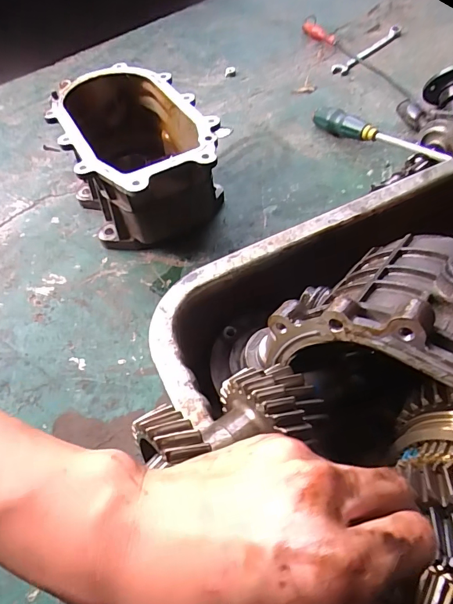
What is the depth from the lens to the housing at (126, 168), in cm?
55.9
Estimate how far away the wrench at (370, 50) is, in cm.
85.9
